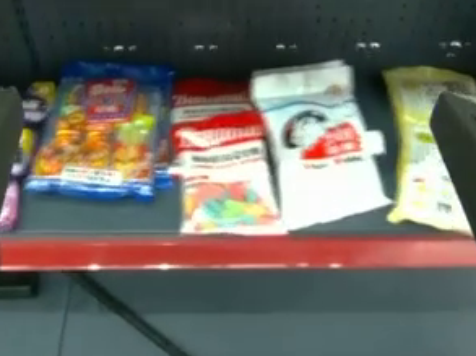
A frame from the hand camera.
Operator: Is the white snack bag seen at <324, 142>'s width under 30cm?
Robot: yep
